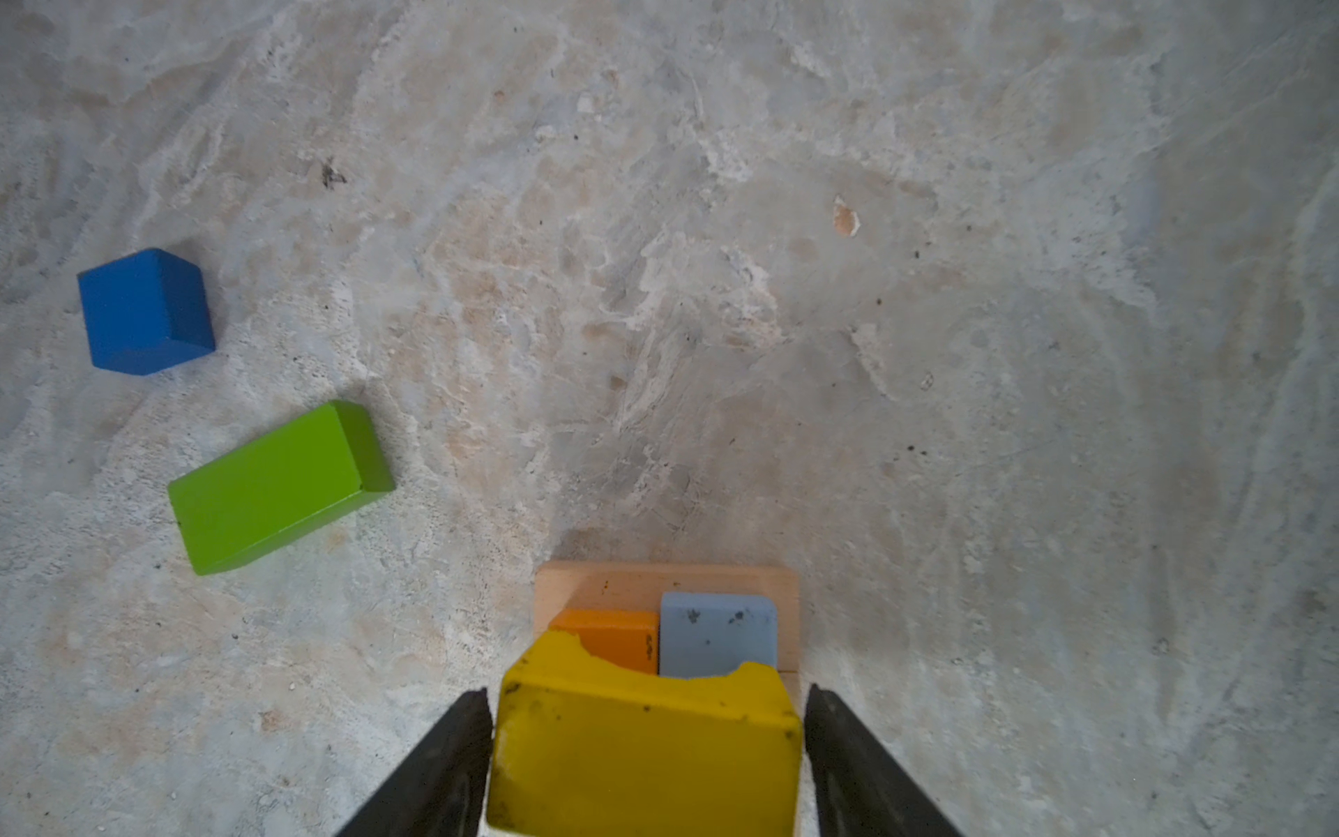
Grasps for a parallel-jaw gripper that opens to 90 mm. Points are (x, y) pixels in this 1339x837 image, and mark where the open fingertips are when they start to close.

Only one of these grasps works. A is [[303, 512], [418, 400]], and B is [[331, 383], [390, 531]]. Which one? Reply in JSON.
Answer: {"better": "B", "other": "finger_hits_object"}

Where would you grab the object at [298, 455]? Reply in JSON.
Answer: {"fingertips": [[268, 412], [321, 568]]}

